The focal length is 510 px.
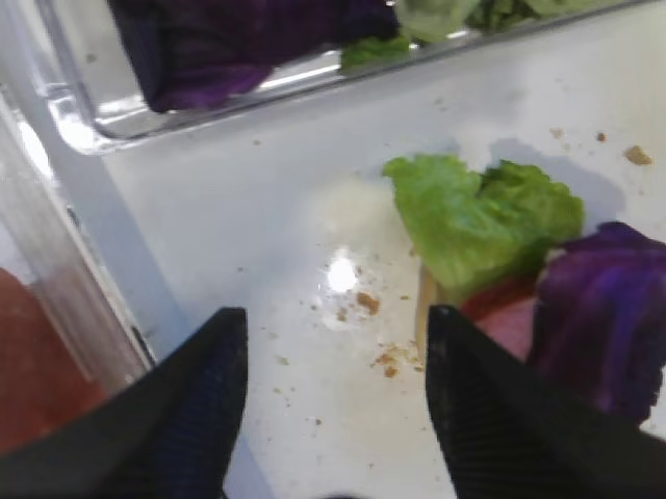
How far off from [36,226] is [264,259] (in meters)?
0.091

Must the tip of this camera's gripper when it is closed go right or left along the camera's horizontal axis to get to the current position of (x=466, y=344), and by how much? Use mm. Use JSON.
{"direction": "right", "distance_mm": 24}

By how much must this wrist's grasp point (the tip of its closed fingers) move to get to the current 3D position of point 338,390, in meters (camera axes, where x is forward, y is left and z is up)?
(0.108, -0.001, -0.046)

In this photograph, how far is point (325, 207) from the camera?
20.8 centimetres

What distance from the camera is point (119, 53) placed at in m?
0.191

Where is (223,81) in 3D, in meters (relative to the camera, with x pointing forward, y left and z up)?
(0.185, 0.040, 0.052)

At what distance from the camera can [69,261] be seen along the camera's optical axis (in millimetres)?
209

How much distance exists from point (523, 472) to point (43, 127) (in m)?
0.201

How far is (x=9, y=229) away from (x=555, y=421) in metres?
0.211

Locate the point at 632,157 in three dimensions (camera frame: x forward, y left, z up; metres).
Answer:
(0.210, -0.121, 0.028)

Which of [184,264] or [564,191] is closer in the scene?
[564,191]

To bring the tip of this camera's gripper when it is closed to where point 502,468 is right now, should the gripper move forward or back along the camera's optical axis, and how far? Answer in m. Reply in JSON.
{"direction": "back", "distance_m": 0.047}

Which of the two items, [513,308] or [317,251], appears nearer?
[513,308]

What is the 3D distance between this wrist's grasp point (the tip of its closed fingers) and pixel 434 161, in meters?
0.084

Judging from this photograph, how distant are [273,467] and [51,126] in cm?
17.4

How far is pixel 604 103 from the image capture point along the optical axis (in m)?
0.204

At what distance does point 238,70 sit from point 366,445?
173mm

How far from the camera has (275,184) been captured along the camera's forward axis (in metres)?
0.205

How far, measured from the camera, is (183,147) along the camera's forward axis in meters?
0.200

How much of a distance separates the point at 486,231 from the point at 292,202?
77mm

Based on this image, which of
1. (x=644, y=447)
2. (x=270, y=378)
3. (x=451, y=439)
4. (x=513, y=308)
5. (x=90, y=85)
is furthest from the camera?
(x=270, y=378)

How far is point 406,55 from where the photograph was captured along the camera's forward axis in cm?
19.3

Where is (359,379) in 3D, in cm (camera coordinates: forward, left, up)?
(22.8, -1.1, -6.9)

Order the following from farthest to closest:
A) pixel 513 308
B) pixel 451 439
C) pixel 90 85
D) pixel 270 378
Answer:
pixel 270 378, pixel 90 85, pixel 513 308, pixel 451 439

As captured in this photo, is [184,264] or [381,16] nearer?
[381,16]

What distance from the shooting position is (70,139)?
0.198 m

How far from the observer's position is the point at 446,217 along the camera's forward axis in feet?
0.577
